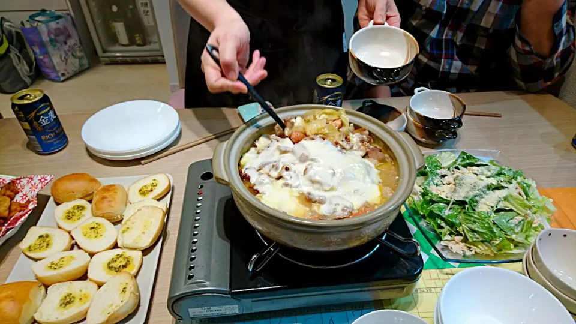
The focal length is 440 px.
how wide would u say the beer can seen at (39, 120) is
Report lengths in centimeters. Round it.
6

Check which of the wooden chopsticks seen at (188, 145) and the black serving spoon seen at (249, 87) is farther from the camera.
wooden chopsticks

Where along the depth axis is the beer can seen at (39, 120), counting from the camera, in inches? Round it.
29

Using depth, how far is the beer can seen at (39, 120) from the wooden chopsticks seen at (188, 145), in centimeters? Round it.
25

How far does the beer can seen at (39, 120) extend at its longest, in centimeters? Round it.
12

